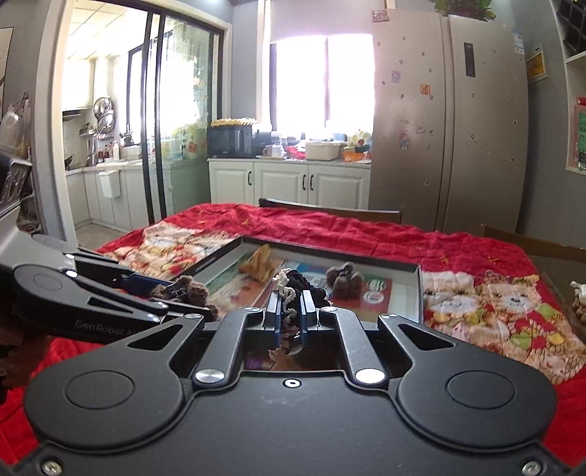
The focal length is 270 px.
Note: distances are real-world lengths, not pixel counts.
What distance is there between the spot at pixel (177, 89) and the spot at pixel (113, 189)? 1.37 m
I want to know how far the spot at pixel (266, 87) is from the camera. 2.28 m
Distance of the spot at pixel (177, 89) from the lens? 1.93 m
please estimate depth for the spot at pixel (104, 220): 2.90 m
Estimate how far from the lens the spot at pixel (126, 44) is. 2.57 m
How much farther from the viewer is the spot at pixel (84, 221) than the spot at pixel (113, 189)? 0.45 m
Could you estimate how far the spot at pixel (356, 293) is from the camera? 0.37 m
